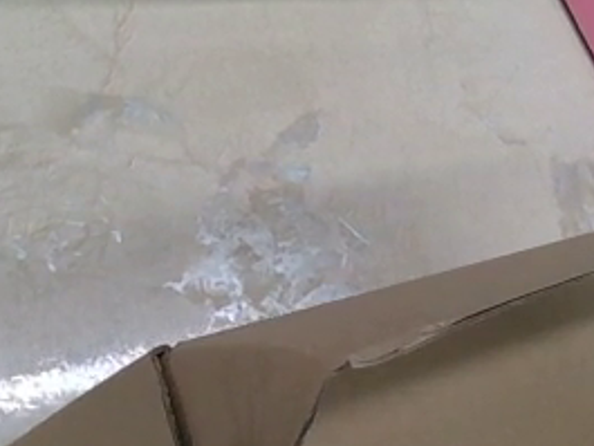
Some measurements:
Q: Find the depth of the spot at 169,70.
A: 39.6 cm
Q: Report the point-to-point distance between the spot at 245,149 and the spot at 355,189.
A: 5.8 cm
Q: If I'm looking through this camera, how far away is the spot at 21,184?
A: 34.7 cm
Q: Estimate the real-world distance between the spot at 21,184 and the spot at 34,238.
A: 2.2 cm
Q: How far is the spot at 182,30 away from the spot at 169,70?
A: 2.2 cm
Q: Depth check: which is nearer the camera, the spot at 182,30 or the spot at 34,238?
A: The spot at 34,238
Q: Quick one: depth of the spot at 245,149?
A: 40.1 cm
